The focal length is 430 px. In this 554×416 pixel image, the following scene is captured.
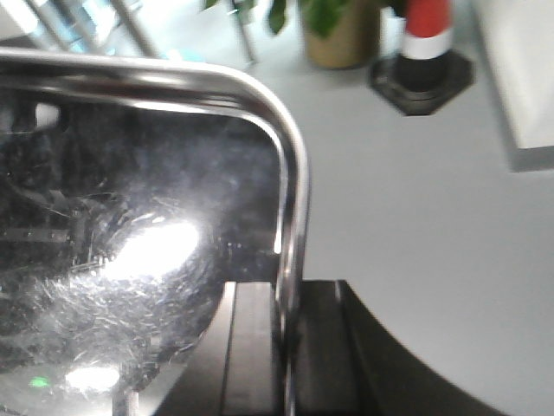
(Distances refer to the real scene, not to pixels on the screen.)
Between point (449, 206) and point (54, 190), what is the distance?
120.6cm

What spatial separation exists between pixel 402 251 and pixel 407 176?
24.9 cm

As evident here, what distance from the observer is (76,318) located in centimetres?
19.4

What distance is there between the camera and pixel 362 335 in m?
0.099

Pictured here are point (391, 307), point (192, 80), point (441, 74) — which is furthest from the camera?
point (441, 74)

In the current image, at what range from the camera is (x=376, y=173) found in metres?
1.359

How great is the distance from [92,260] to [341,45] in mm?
1427

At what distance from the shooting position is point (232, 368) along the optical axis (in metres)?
0.096

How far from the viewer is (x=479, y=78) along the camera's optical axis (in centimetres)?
141.7

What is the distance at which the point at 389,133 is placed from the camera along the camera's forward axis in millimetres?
1418

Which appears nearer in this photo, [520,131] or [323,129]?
[520,131]

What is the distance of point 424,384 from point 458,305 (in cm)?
115.5

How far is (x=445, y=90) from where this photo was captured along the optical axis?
4.603 ft

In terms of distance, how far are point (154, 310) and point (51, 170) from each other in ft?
0.289

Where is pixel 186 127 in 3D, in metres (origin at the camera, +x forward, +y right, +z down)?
(0.201, -0.042, -0.032)

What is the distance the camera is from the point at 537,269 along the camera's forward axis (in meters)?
1.112

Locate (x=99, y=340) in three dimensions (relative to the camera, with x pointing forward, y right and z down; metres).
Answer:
(0.189, -0.077, 0.063)

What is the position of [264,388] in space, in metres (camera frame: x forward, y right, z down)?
(0.092, -0.002, 0.041)

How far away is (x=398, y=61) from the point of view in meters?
1.395

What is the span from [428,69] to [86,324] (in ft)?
4.465

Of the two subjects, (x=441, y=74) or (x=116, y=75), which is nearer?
(x=116, y=75)

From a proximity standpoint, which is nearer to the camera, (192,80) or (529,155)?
(192,80)

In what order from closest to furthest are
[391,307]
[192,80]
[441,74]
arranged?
[192,80] < [391,307] < [441,74]
